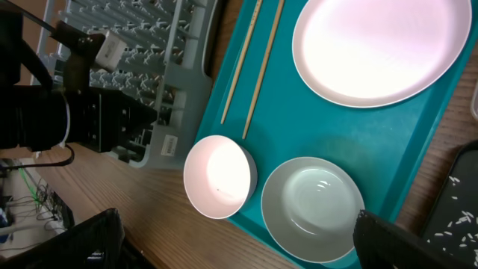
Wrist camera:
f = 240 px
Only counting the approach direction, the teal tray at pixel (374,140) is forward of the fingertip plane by 7.7 in.
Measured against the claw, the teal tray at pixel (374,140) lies right.
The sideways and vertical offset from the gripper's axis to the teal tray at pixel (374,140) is 6.6 in right and 2.4 in down.
